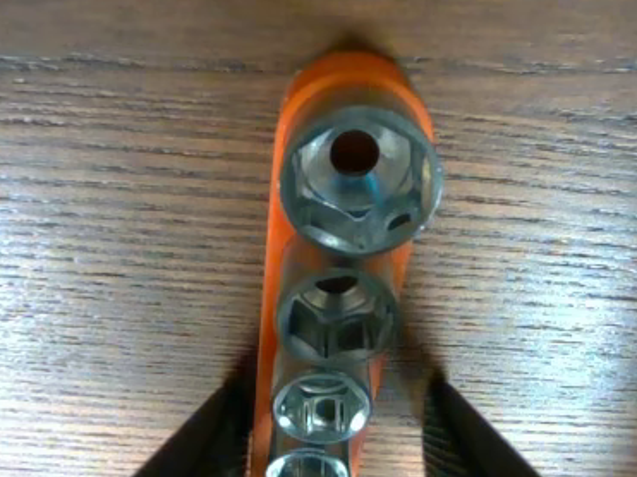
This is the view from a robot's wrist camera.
point (347,187) camera depth: 0.06 m
camera depth of point (248,232): 0.08 m
camera-nearest of point (560,450) and point (337,436): point (337,436)
depth reading for point (399,12): 0.07 m
distance from camera to point (217,208): 0.08 m
